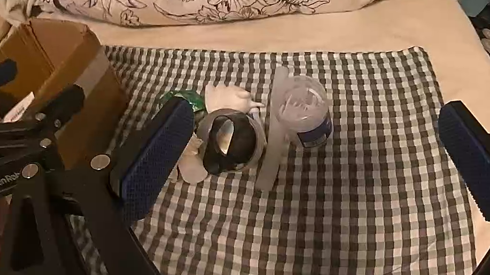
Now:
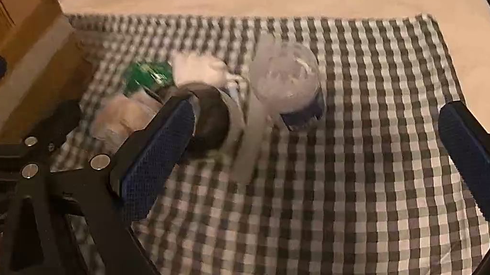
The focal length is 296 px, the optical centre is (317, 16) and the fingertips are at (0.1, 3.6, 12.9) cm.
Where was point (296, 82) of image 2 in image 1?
[309, 108]
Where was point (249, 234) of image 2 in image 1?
[272, 229]
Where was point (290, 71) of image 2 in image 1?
[304, 99]
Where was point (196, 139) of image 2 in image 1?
[227, 155]
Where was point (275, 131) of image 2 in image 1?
[292, 147]
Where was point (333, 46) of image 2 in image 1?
[338, 76]
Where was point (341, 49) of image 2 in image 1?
[345, 78]
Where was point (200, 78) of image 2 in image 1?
[228, 105]
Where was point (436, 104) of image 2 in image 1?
[424, 122]
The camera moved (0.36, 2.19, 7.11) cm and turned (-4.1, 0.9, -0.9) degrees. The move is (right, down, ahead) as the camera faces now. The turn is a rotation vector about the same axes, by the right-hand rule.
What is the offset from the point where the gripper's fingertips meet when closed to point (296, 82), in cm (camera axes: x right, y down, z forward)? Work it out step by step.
Match in image 1: (309, 108)
Lens distortion: small
With the camera's turn undone = (309, 108) rotated by (4.1, -0.9, 0.9) degrees = (303, 85)
Parallax in x = 303 - 296 = 7 px, too small to triangulate
Depth ≈ 25.2 cm
Right of the camera ≈ -1.8 cm
Down from the camera ≈ 5.8 cm
Offset = (right, down, depth) - fingertips = (-1.8, 5.8, 25.2) - (0.1, 3.6, 12.9) = (-1.9, 2.2, 12.3) cm
Is that point where the fingertips would close? no
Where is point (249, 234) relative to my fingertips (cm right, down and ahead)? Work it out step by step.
Match in image 1: (272, 229)
Lens distortion: too large to triangulate
Depth ≈ 20.5 cm
Right of the camera ≈ -6.1 cm
Down from the camera ≈ 19.5 cm
Offset = (right, down, depth) - fingertips = (-6.1, 19.5, 20.5) - (0.1, 3.6, 12.9) = (-6.2, 15.9, 7.6) cm
Is that point where the fingertips would close? no
